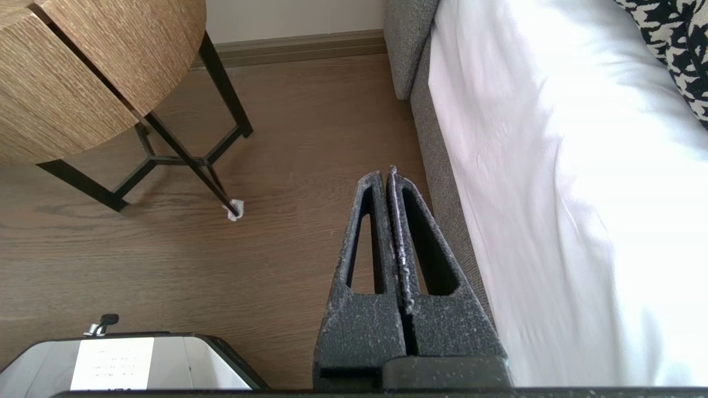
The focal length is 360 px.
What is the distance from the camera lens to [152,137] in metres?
0.957

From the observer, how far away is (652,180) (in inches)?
10.38

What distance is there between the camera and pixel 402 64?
0.752m

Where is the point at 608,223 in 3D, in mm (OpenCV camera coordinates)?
(198, 20, 274)

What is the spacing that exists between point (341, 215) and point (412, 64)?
1.261 ft

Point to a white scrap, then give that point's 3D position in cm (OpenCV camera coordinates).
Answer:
(239, 205), at (-29.1, 1.8, 90.1)

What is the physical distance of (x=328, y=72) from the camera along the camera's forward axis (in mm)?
1045

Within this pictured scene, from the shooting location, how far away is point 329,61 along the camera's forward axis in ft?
3.476

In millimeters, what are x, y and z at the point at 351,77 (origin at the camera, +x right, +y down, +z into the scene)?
(-8, -352, 1037)

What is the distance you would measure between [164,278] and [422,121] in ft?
2.309

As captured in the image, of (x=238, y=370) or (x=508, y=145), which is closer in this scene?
(x=508, y=145)

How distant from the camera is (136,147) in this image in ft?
3.144

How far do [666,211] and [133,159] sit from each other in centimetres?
108.0

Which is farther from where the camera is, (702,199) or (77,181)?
(77,181)

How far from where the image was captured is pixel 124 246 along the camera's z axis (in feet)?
2.864

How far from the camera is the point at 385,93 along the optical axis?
101.4 centimetres

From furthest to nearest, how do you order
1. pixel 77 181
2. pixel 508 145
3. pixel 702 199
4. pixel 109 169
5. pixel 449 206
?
1. pixel 109 169
2. pixel 77 181
3. pixel 449 206
4. pixel 508 145
5. pixel 702 199

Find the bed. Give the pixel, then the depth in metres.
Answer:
(553, 193), 0.321 metres

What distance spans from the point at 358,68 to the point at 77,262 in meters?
0.893
